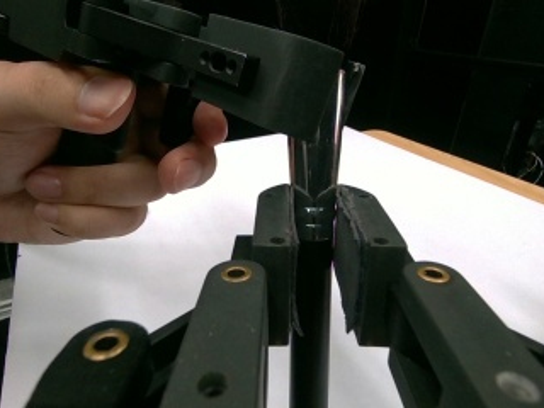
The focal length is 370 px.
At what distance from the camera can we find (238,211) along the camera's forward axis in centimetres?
37.9

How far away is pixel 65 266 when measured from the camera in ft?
0.984

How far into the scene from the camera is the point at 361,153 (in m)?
0.535

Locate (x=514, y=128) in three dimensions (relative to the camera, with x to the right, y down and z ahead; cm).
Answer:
(101.5, -31.7, 151.1)

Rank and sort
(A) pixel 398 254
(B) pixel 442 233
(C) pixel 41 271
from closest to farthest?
1. (A) pixel 398 254
2. (C) pixel 41 271
3. (B) pixel 442 233

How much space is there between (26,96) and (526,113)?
1.952m

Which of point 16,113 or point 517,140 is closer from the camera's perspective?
point 16,113

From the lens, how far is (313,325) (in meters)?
0.091

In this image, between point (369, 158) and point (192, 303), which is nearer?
point (192, 303)

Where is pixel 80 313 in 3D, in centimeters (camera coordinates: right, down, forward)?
(-13.0, 7.5, 25.4)

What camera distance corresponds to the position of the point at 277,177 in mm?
455

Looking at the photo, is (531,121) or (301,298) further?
(531,121)

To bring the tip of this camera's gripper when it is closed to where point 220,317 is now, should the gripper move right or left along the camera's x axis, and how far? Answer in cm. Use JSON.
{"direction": "left", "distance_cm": 2.0}

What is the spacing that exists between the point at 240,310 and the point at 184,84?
0.077m

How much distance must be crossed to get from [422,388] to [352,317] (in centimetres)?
2.0

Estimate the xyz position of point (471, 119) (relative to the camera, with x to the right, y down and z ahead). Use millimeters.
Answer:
(742, -313, 1346)

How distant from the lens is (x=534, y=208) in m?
0.387

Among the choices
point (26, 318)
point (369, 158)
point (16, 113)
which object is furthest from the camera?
point (369, 158)

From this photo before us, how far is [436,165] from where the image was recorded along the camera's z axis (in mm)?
495

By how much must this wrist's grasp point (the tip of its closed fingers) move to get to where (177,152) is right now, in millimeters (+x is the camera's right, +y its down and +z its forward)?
(-48, -27, 33)

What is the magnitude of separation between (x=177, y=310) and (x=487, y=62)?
4.083ft

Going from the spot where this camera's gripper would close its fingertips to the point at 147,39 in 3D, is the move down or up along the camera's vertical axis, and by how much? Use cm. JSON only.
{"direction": "up", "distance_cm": 5.2}

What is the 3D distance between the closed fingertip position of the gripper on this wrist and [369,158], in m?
0.429

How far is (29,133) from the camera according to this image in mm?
143

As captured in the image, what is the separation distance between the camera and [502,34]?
126.5cm

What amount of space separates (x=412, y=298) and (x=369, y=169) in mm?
436

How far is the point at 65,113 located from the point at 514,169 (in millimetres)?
1965
